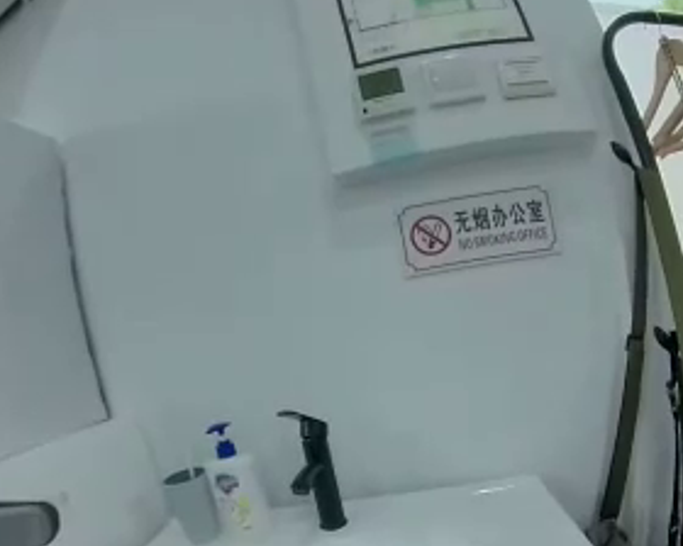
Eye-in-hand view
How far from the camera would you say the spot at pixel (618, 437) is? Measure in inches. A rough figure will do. about 19 in
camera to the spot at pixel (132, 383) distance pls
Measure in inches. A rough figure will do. about 28 in
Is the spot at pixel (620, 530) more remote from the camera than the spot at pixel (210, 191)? no
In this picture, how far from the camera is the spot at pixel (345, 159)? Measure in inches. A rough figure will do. about 24 in
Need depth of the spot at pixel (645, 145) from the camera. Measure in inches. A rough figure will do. about 19 in
